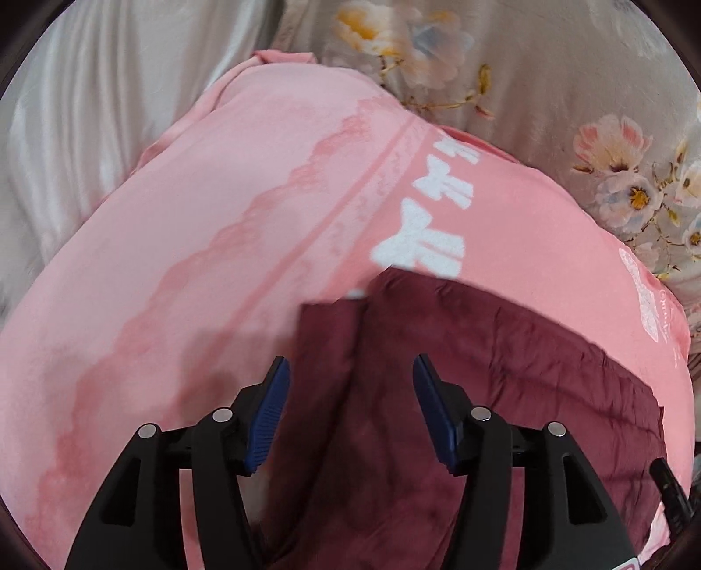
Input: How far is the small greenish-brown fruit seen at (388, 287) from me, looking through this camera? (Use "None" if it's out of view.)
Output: None
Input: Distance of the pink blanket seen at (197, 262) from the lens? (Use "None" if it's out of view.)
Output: 8.1 inches.
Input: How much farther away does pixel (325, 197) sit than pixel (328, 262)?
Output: 1.9 inches.
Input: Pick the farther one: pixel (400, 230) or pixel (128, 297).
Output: Pixel (400, 230).
